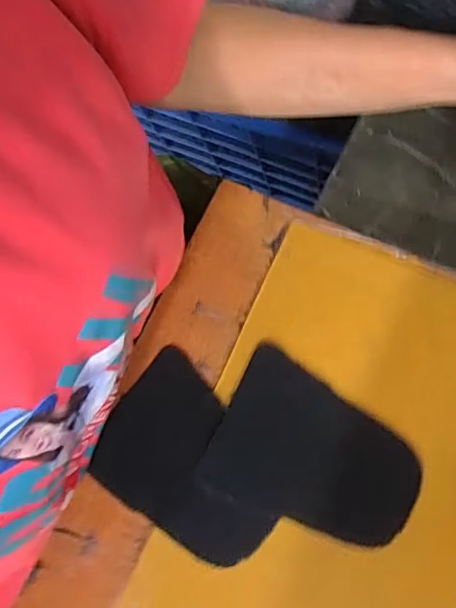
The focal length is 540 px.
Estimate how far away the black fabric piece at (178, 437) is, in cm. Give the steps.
Edge pixels: (118, 401), (272, 527)
Physical span ≈ 13.7 cm
Apparent span = √((272 - 118)² + (527 - 401)²) = 199 px
Depth = focal length · physical span / apparent span = 540 · 13.7 / 199 = 37.2 cm
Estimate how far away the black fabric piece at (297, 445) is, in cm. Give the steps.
Edge pixels: (224, 411), (414, 506)
Physical span ≈ 14.4 cm
Apparent span = √((414 - 224)² + (506 - 411)²) = 212 px
Depth = focal length · physical span / apparent span = 540 · 14.4 / 212 = 36.7 cm
